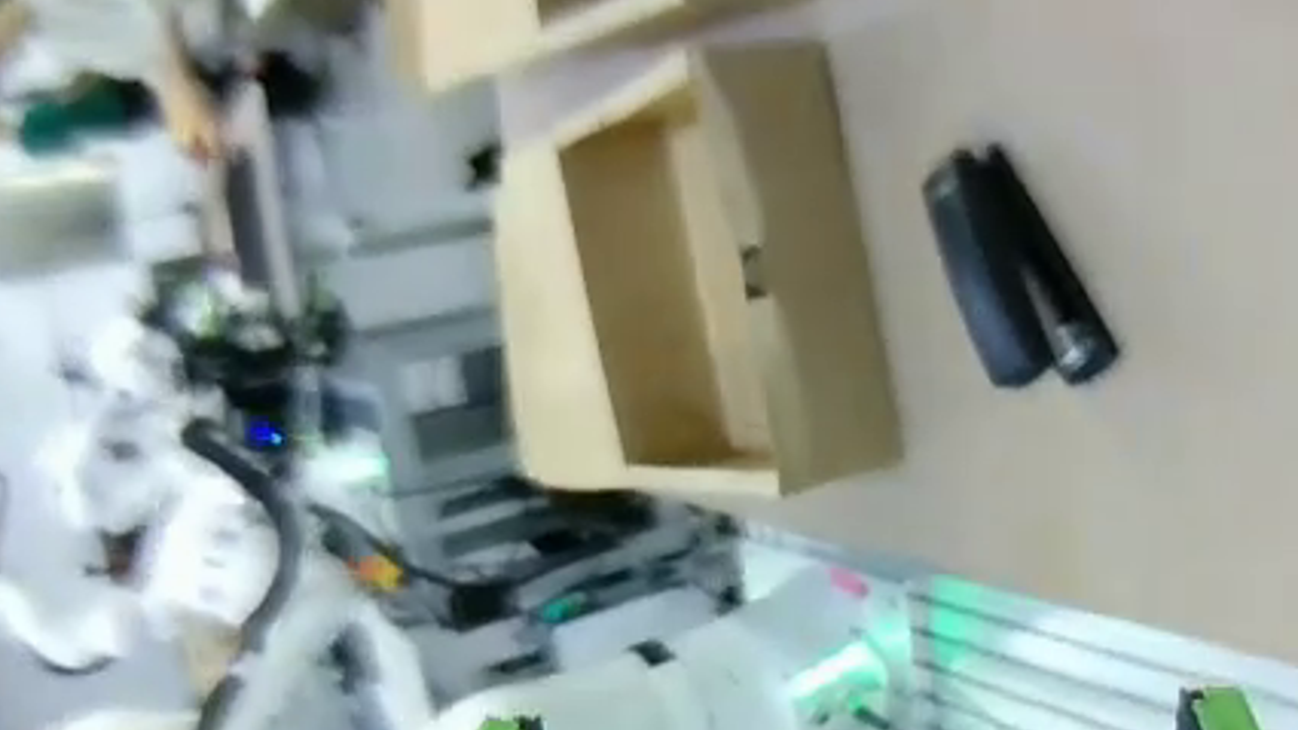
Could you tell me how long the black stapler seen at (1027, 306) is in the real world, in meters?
0.110 meters end to end.
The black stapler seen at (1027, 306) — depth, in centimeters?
Close to 47.8 centimeters.
